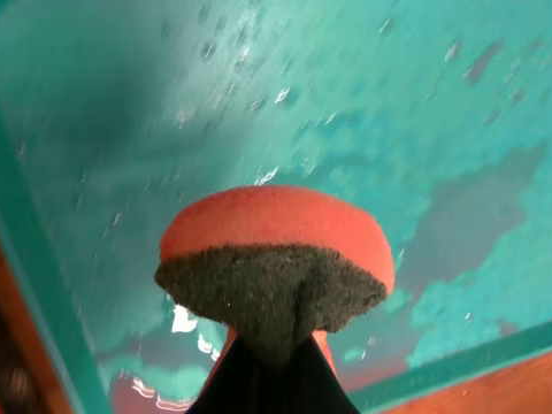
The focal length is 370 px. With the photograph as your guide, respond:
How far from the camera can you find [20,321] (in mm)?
191

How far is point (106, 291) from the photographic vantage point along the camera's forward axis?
7.75 inches

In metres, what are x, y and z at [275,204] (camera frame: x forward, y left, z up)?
(0.080, 0.000, 0.001)

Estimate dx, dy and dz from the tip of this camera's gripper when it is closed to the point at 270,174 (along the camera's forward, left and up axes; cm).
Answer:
(10.5, 0.1, 5.2)

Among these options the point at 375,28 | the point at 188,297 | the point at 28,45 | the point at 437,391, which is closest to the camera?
the point at 188,297

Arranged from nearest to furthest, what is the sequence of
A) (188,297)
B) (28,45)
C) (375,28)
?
(188,297) → (28,45) → (375,28)

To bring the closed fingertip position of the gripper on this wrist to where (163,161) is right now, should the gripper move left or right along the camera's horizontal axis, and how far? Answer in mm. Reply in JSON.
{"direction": "left", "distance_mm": 53}

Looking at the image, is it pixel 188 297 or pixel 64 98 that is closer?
pixel 188 297

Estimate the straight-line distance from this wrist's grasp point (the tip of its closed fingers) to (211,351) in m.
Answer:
0.149

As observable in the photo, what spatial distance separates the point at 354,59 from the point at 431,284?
0.535 feet

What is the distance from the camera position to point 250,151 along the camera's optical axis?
193 millimetres

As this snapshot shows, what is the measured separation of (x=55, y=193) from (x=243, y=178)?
0.090m

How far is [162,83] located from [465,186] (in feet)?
0.628

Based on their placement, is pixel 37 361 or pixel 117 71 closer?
pixel 117 71

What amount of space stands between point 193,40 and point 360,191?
12.0cm

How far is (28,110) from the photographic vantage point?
0.160 m

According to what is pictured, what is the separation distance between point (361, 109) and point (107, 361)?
0.201m

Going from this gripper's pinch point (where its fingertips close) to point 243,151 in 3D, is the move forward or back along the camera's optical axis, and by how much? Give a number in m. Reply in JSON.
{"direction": "forward", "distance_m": 0.097}

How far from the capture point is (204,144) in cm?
18.5

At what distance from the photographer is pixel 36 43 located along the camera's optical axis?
152 millimetres

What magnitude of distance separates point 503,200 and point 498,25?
0.111 metres

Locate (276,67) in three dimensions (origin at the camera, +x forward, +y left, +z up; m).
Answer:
(0.182, 0.000, 0.068)

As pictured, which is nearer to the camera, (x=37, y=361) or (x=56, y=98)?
(x=56, y=98)

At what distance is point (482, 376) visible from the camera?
32.0 cm

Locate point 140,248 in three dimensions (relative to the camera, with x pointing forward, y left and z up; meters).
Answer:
(0.194, 0.071, -0.022)

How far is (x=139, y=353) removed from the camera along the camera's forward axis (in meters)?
0.215

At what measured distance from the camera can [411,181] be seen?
0.226 m
